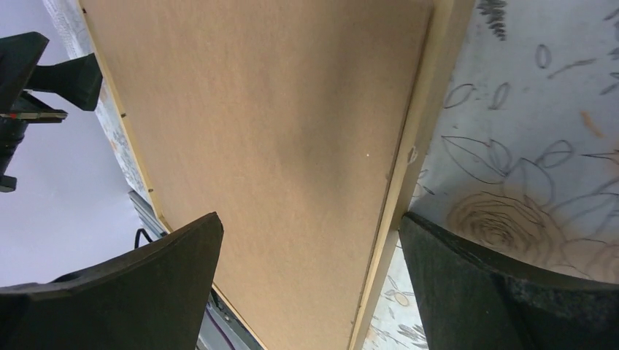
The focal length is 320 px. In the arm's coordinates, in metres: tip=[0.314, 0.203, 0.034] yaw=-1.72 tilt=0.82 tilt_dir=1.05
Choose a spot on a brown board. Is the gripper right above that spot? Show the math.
Brown board: at (263, 85)
Going straight down, the gripper lands at: (347, 192)
Offset right in the picture ≈ -0.065 m
Offset up in the picture ≈ 0.041 m
Picture right, in the arm's axes = (cos(yaw), sin(yaw)) = (cos(-1.72), sin(-1.72)) = (-0.149, -0.989)
Picture up, in the arm's axes = (-sin(yaw), cos(yaw)) = (0.989, -0.149)
Move = offset right · picture right + offset up · picture up = -0.065 · (-0.149, -0.989) + 0.041 · (0.989, -0.149) = (0.050, 0.058) m
Goal = tip + move = (0.314, 0.203) + (0.050, 0.058) = (0.364, 0.261) m
Distance to move = √(0.050² + 0.058²) = 0.077 m
Lined up (within 0.02 m)? 0.077 ≥ 0.02, so no
